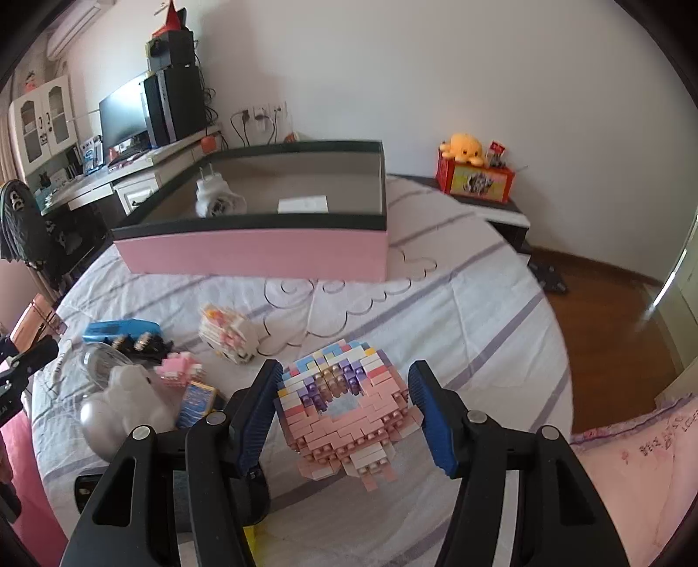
For this image, determine the depth of point column 265, row 300. I need it in mm. Reply in plain English.
Answer: Roughly 200 mm.
Of point column 317, row 485 and point column 526, row 119, which lies nearer to the camera? Reply in plain English.
Answer: Should be point column 317, row 485.
How far does the camera sit from point column 494, row 214 in mm? Reply in plain English.
Answer: It's about 940 mm away.
Am I right that point column 211, row 387 is closer to the camera than point column 355, row 172, or not? Return a boolean.
Answer: true
What's the distance to point column 196, row 317 from the camera position in mm? Reply in plain English.
Answer: Roughly 189 mm from the viewpoint.
